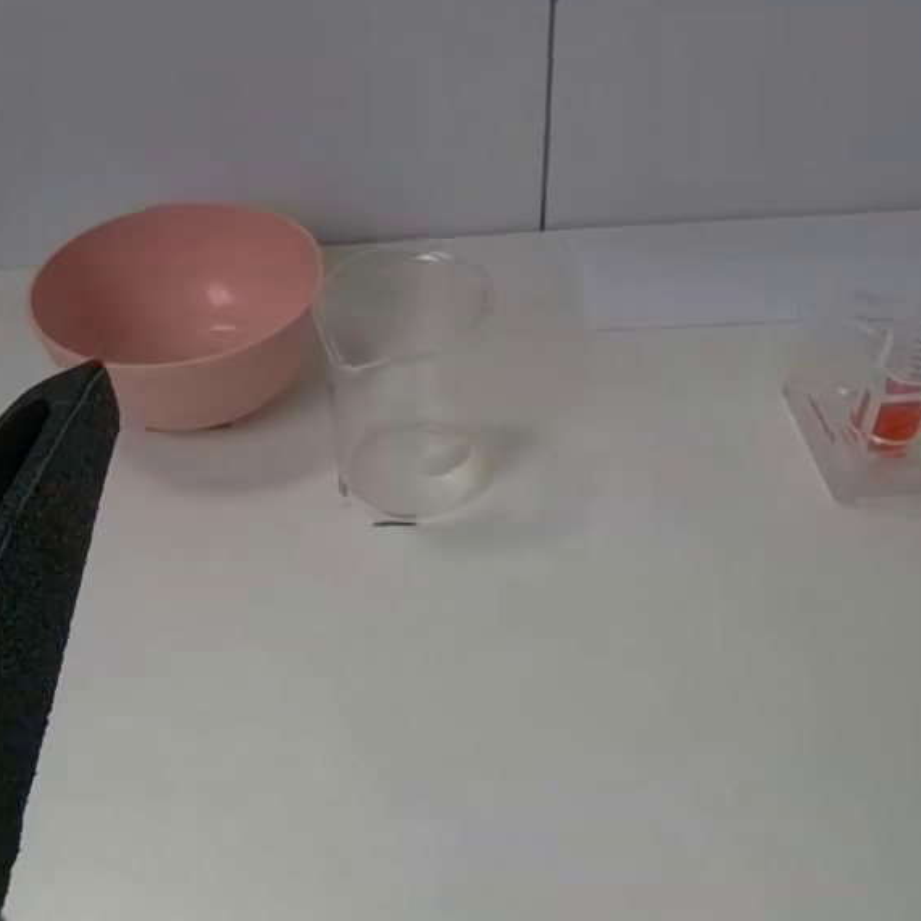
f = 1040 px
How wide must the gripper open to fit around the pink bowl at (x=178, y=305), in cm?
Maybe 14.0 centimeters.
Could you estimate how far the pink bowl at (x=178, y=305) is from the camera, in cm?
Looks like 58.3 centimeters.
